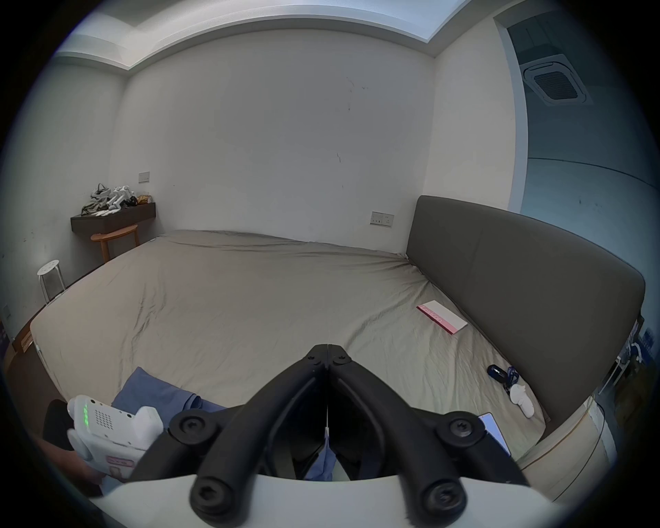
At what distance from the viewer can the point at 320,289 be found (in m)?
0.84

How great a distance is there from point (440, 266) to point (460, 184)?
512 millimetres

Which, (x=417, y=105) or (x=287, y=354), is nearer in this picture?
(x=287, y=354)

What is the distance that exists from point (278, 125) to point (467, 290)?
155.9 cm

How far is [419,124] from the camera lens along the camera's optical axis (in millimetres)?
1154

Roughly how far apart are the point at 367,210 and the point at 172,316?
135.1 cm

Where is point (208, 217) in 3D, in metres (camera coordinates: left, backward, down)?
(0.993, -1.366, -0.381)

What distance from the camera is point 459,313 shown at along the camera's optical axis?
0.78m

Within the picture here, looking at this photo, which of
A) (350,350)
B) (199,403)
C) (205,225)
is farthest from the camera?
(205,225)

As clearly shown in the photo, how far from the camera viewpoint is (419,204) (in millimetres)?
1302

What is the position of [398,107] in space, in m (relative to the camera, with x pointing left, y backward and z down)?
(-0.519, -1.101, -1.191)

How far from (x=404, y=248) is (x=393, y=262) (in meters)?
0.30

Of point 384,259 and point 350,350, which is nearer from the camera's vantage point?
point 350,350

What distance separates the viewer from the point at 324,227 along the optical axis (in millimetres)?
1447

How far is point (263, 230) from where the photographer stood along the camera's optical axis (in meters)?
1.43

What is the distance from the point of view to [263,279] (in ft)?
2.76

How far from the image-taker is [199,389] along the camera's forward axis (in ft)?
1.04

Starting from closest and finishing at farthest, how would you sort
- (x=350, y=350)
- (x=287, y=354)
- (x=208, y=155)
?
(x=287, y=354)
(x=350, y=350)
(x=208, y=155)

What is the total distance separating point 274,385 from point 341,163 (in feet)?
4.71

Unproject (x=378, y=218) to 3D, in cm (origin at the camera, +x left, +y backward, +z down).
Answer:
(-37.2, -143.6, -35.4)

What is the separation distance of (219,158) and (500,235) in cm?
179.0

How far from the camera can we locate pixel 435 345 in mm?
573
